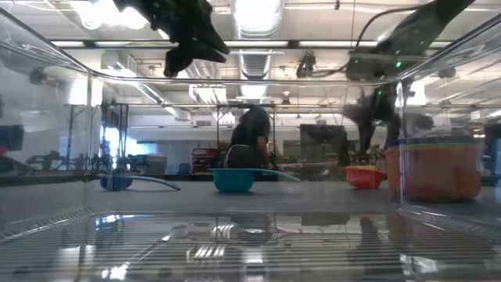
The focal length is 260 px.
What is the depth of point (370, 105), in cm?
56.4
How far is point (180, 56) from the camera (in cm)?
51.8
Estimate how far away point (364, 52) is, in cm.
56.3
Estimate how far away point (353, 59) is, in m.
0.558
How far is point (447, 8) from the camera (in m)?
0.463
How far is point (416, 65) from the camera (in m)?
0.498
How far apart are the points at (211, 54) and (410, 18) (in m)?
0.386
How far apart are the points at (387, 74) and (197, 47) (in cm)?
38.3
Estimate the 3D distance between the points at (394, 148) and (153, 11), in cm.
55.7
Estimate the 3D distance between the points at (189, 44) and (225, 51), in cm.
7.4
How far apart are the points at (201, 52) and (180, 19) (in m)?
0.063
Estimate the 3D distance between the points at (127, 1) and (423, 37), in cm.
54.6
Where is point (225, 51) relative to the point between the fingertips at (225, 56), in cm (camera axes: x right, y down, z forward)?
0.0, -0.5, -1.4
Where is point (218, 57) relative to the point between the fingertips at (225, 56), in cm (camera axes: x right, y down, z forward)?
-1.5, 0.1, 0.3
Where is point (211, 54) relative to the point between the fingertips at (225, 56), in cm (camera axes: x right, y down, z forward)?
-2.7, -0.5, 0.2
